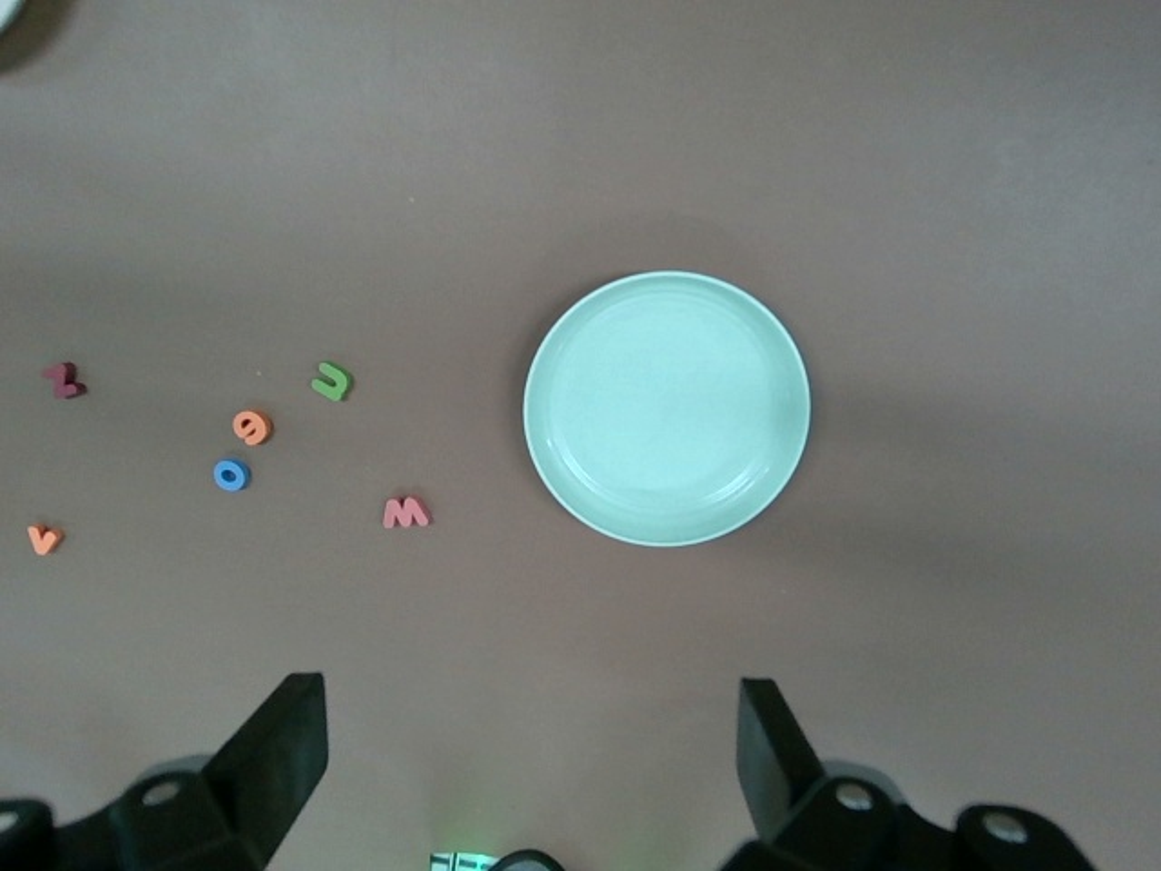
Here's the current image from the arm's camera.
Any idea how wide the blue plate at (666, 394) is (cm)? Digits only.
19.6
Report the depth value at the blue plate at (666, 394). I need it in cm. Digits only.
50.4
